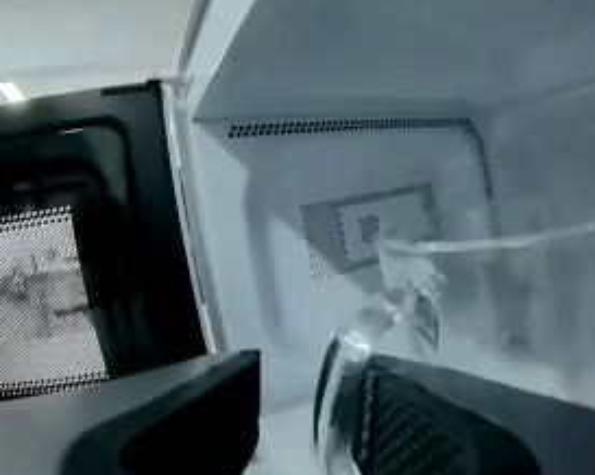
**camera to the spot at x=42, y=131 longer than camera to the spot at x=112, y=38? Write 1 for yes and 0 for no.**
0

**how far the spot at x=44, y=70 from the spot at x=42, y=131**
~273.6 centimeters

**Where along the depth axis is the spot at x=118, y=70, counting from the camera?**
~212.0 centimeters

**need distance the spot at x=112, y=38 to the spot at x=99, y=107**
~268.4 centimeters

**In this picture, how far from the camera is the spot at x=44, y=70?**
~190.9 centimeters

